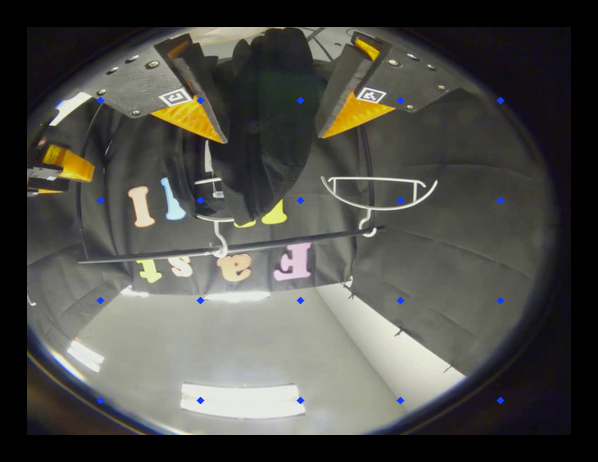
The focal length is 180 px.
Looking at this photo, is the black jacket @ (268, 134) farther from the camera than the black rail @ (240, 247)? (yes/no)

No.

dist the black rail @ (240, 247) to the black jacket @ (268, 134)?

317 millimetres.

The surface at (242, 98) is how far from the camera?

227 millimetres.

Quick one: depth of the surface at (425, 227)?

826 millimetres.

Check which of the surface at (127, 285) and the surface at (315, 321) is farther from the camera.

The surface at (315, 321).

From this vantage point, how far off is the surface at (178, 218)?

895 millimetres.

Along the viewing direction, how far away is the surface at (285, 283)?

1486 millimetres.

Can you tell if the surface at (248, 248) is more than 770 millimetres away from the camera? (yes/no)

No.

